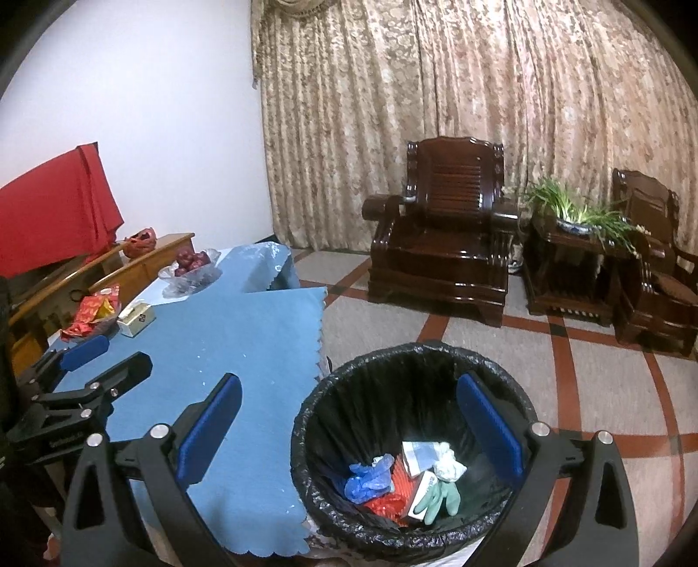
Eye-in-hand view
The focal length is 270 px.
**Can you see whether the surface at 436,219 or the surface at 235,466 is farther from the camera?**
The surface at 436,219

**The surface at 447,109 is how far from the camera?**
150.4 centimeters

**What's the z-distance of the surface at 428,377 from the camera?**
43.8 centimeters

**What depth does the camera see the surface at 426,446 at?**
47.2 centimeters

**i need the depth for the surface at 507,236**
115.0 centimeters

